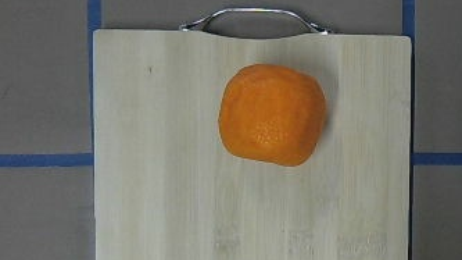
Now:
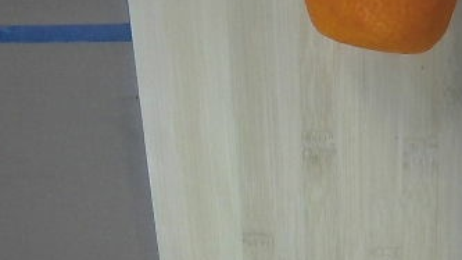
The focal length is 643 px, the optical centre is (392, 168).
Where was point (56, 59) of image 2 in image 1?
[32, 176]
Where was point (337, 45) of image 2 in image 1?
[242, 165]
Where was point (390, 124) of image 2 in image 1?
[279, 221]
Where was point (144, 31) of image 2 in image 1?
[103, 155]
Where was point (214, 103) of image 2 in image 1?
[150, 207]
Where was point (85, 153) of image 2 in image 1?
[44, 249]
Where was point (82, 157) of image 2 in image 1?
[41, 252]
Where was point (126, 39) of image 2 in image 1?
[89, 164]
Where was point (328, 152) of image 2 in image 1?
[233, 242]
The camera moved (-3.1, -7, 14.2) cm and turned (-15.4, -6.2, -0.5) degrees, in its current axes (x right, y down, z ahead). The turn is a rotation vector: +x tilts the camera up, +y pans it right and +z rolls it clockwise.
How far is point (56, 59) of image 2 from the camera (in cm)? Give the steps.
Match in image 1: (32, 176)
Lens distortion: small
Corrected for the turn = (32, 176) rotated by (15.4, 6.2, 0.5) degrees = (109, 1)
Parallax in y = 1 - 59 = -58 px
Pixels from centre = 1 - 168 = -167 px
Depth = (focal length * move down - pixels from centre * move ahead) / parallax = (643 * (-7) - (-167) * 14.2) / (-58) = (-4501 - (-2371.4)) / (-58) = -2129.6 / (-58) = 36.7 cm
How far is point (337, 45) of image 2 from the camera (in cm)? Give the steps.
Match in image 1: (242, 165)
Lens distortion: small
Corrected for the turn = (242, 165) rotated by (15.4, 6.2, 0.5) degrees = (311, -12)
Parallax in y = -12 - 45 = -57 px
Pixels from centre = -12 - 168 = -180 px
Depth = (focal length * move down - pixels from centre * move ahead) / parallax = (643 * (-7) - (-180) * 14.2) / (-57) = (-4501 - (-2556)) / (-57) = -1945 / (-57) = 34.1 cm
